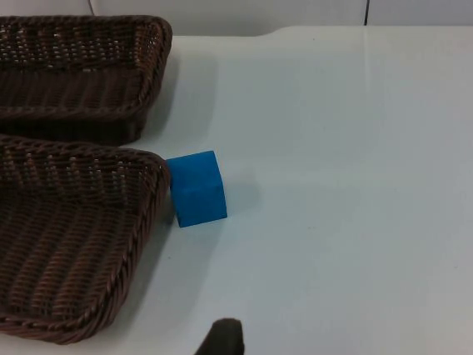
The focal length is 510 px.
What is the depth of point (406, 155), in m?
0.555
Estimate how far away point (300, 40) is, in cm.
71.1
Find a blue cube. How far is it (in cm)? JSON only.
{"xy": [197, 189], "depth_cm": 46.9}
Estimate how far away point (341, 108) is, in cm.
61.1
